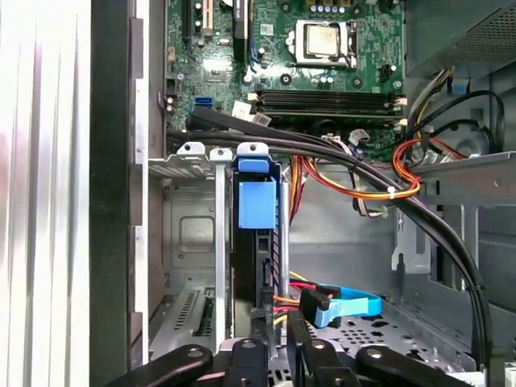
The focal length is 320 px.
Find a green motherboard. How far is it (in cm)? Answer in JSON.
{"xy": [203, 66], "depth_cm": 31.7}
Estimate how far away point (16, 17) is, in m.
0.320
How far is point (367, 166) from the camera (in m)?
0.263
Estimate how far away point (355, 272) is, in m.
0.343
